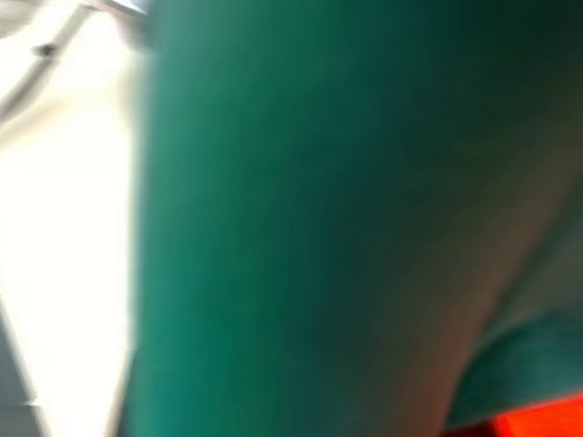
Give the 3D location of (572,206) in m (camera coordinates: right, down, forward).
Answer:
(0.035, -0.002, 0.072)

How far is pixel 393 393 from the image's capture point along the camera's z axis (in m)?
0.071

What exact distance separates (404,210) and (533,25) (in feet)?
0.073

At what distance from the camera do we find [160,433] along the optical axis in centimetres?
6.8

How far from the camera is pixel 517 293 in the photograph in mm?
79

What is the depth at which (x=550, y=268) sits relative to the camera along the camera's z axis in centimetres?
8.0

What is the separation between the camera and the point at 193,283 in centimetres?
6.3

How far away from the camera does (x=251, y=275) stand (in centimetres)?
6.2

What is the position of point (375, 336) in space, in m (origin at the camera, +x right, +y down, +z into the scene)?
(0.010, 0.014, 0.067)

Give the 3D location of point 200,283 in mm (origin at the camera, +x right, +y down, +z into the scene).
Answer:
(-11, 8, 63)

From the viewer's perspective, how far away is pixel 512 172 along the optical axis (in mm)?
62

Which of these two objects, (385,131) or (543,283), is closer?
(385,131)

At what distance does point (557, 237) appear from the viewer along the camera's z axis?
7.5 cm

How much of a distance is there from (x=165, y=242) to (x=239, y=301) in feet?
0.036

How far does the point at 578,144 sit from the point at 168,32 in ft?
0.153

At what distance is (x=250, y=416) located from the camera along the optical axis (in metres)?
0.066

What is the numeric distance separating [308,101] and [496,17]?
2.0cm
